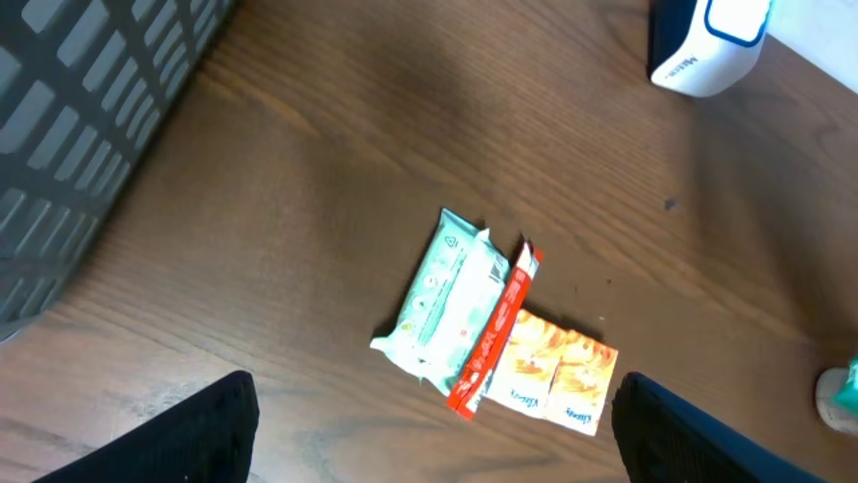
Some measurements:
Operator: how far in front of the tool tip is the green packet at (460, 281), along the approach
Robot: 8.7 inches
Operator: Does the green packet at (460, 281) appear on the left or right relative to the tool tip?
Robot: right
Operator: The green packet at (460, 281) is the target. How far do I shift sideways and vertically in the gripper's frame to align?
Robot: 0.9 inches right; 4.1 inches down
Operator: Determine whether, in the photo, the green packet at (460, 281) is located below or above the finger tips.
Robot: above
